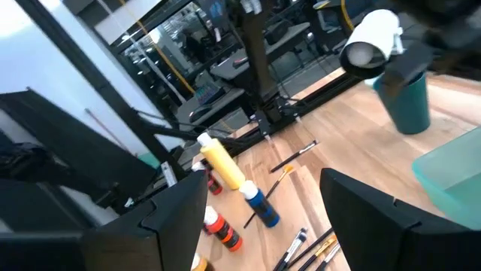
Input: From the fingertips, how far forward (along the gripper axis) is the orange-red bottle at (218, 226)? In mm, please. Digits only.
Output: 257
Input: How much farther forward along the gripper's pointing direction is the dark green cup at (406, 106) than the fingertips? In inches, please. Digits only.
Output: 12.2
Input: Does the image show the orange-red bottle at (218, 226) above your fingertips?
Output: no
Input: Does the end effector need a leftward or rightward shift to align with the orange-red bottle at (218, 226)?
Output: left
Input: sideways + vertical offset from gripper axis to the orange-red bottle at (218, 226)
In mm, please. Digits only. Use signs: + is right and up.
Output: (-59, -252)
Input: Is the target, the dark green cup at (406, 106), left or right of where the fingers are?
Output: right
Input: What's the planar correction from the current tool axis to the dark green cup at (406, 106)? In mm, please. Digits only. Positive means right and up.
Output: (266, -44)
